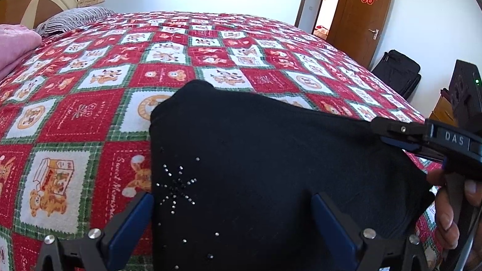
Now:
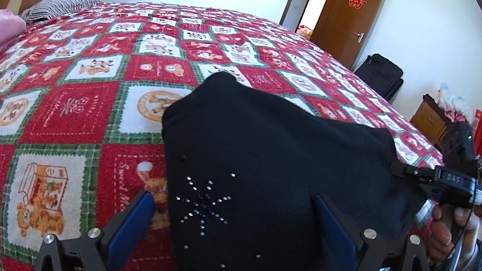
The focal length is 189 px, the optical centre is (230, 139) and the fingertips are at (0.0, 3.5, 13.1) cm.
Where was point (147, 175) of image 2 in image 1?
[139, 166]
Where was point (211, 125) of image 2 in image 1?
[190, 121]
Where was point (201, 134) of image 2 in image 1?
[181, 129]
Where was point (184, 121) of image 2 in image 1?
[164, 120]
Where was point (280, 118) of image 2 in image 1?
[260, 113]
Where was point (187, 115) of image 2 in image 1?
[167, 115]
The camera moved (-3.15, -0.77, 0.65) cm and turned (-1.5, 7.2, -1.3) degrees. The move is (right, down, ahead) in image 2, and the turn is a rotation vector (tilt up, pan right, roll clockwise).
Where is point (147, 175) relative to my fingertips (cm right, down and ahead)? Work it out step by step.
Same point in image 1: (139, 166)
Lens distortion: too large to triangulate
Estimated depth ≈ 11.5 cm
Right of the camera ≈ -5.5 cm
Down from the camera ≈ 2.4 cm
From the fingertips = (right, down, depth) − fingertips = (-5.5, 2.4, 11.5) − (0.0, 3.5, 13.1) = (-5.5, -1.1, -1.6) cm
Between the fingers? no
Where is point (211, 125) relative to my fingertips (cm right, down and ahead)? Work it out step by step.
Same point in image 1: (190, 121)
Lens distortion: small
Corrected for the turn = (190, 121) rotated by (1.5, -7.2, 1.3) degrees = (165, 114)
Shift in x = 165 − 211 = -46 px
Pixels from centre = 165 − 230 = -65 px
Depth = (focal length × move right − pixels from centre × move ahead) ÷ shift = (189 × (-3.15) − (-65) × 0.65) ÷ (-46) = (-595.35 − (-42.25)) ÷ (-46) = -553.1 ÷ (-46) = 12.0 cm
Right of the camera = (x − centre x) × depth ÷ focal length = (211 − 230) × 12.0 ÷ 189 = -1.2 cm
Down from the camera = (y − centre y) × depth ÷ focal length = (125 − 139) × 12.0 ÷ 189 = -0.9 cm
From the fingertips = (right, down, depth) − fingertips = (-1.2, -0.9, 12.0) − (0.0, 3.5, 13.1) = (-1.2, -4.4, -1.1) cm
Between the fingers? no
